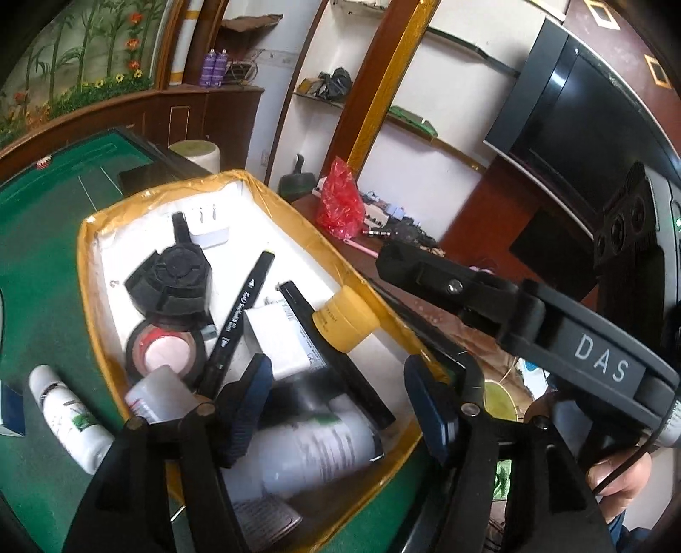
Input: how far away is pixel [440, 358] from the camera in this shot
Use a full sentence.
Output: The estimated depth of pixel [440, 358] from the camera is 24 cm.
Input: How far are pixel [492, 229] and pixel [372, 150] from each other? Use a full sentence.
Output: A straight line from pixel [492, 229] to pixel [372, 150] would be 66 cm long.
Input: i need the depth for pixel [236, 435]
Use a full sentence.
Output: From the lens, pixel [236, 435] is about 7 cm away.
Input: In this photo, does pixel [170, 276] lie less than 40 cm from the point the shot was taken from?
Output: yep
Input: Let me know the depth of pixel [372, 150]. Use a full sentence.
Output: Looking through the camera, pixel [372, 150] is about 110 cm away.
